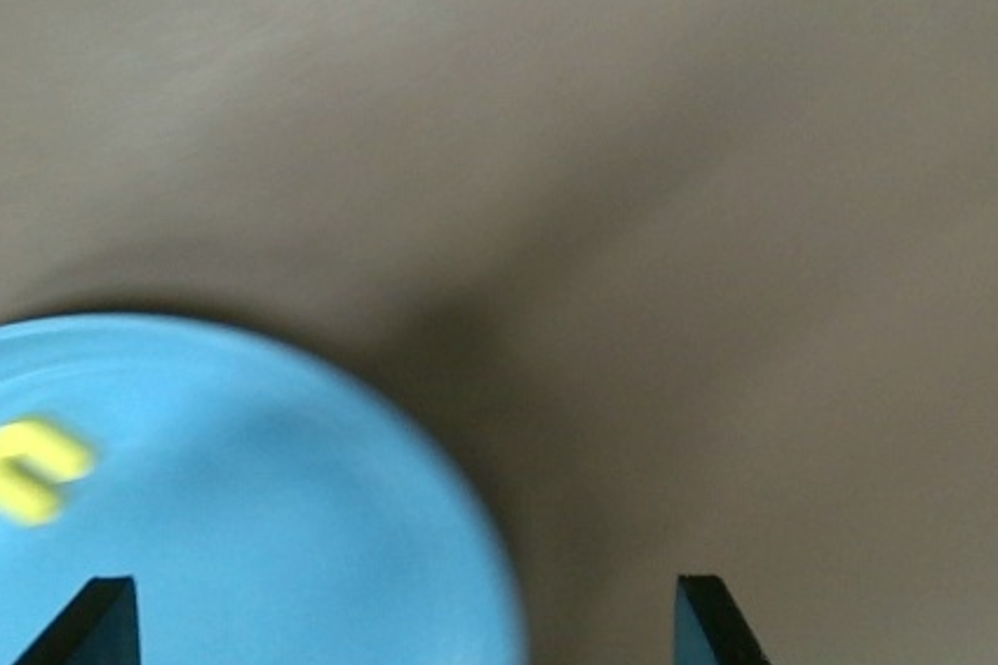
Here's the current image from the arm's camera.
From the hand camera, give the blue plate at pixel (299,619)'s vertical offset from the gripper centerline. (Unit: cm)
down 4.4
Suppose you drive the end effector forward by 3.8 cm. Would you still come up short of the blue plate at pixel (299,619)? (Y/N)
Y
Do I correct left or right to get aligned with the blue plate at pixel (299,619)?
left
